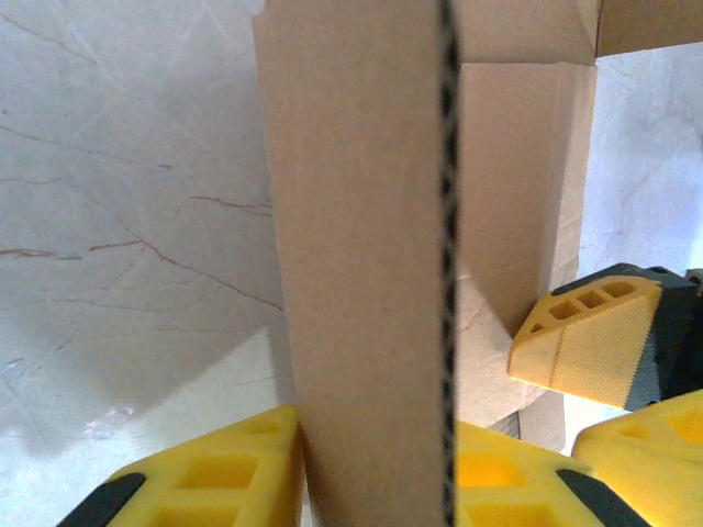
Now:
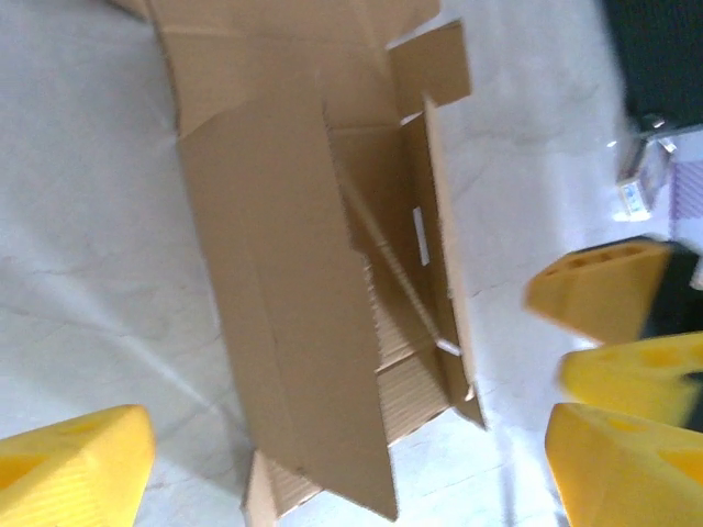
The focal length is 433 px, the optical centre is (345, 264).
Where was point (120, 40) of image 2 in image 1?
out of view
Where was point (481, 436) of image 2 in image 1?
hidden
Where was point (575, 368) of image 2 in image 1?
moved
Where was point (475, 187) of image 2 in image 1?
[653, 179]
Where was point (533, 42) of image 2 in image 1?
out of view
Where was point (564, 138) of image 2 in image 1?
out of view
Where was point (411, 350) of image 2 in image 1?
hidden
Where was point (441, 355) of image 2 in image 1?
hidden
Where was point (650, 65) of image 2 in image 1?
out of view
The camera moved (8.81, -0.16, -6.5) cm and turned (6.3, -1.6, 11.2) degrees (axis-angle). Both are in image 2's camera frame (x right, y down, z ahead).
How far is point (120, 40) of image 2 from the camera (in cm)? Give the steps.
In image 1: out of view, so can't triangulate
Estimated depth ≈ 18.3 cm
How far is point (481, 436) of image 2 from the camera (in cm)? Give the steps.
In image 1: hidden, so can't triangulate
Estimated depth ≈ 34.0 cm
